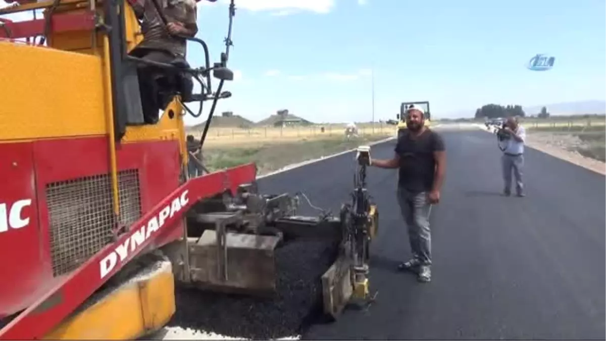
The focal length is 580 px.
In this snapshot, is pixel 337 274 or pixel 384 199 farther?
pixel 384 199

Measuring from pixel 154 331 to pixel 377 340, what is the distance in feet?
5.33

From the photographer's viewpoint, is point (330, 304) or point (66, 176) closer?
point (66, 176)

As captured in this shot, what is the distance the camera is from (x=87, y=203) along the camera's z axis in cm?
334

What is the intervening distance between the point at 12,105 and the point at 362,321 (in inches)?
120

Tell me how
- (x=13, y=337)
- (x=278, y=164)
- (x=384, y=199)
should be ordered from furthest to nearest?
(x=278, y=164) > (x=384, y=199) > (x=13, y=337)

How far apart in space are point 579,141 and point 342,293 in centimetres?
4119

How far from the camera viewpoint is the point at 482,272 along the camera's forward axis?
6.09 metres

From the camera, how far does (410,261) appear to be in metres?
6.23

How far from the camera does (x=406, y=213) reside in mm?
6148

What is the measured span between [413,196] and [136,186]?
3153 millimetres

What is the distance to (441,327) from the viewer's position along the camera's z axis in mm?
4535

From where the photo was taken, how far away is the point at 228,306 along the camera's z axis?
4719 mm

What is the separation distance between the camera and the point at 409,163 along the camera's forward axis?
19.6ft

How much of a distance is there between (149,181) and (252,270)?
3.45 feet

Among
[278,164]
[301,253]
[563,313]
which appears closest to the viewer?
[563,313]

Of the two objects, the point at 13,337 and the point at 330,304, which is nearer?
the point at 13,337

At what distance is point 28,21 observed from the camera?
13.2 ft

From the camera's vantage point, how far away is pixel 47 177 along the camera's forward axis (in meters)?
3.03

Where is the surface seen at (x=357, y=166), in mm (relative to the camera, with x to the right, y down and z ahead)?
(594, -44, 6336)

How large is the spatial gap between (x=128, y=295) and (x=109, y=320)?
0.18 metres

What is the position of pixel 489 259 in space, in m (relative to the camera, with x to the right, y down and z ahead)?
(2.13, 1.02, 6.62)

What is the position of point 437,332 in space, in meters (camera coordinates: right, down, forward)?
(1.03, 1.24, 4.45)
